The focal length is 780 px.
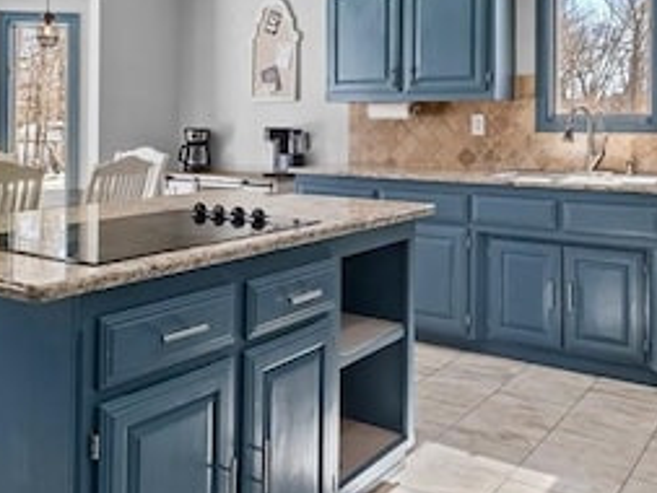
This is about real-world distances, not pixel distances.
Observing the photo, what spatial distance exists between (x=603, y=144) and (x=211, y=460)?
10.1 feet

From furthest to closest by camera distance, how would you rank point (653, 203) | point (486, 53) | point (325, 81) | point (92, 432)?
point (325, 81)
point (486, 53)
point (653, 203)
point (92, 432)

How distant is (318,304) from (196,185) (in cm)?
339

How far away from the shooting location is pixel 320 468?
7.55 feet

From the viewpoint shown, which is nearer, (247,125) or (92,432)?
(92,432)

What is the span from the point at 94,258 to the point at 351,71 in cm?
332

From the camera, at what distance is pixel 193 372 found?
179 cm

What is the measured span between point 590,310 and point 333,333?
1.94m

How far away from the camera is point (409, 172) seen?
4419 mm

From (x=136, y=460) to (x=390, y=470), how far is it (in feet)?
4.16

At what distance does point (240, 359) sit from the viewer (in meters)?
1.94

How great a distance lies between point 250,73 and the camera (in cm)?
562

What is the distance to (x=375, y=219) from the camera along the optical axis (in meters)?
2.35

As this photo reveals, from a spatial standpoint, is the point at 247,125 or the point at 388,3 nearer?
the point at 388,3

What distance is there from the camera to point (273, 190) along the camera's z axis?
16.2 ft

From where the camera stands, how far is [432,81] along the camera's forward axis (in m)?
4.39

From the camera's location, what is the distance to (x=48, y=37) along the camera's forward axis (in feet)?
12.7

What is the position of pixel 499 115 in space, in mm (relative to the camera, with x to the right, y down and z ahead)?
(1011, -780, 4498)

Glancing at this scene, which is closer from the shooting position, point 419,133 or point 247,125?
point 419,133

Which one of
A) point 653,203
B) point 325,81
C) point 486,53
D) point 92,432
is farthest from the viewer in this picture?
point 325,81

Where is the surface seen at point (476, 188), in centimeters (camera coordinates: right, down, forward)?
(77, -31, 400)

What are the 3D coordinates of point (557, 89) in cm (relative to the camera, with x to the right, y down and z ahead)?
(129, -89, 430)

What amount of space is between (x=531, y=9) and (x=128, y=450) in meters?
3.54
